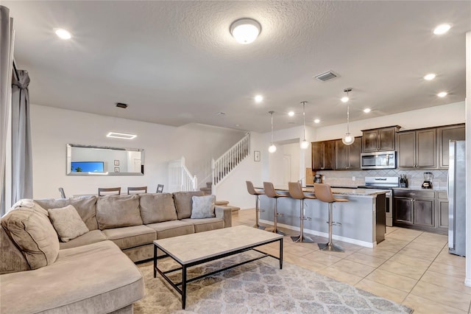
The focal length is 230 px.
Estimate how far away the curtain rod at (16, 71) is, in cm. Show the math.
Edges: (13, 58), (17, 80)
Real span ≈ 30.1 cm
Apparent span = sqrt((17 - 13)^2 + (80 - 58)^2) = 22 px
Distance from the camera = focal length * real span / apparent span = 230 * 30.1 / 22 = 314.7 cm
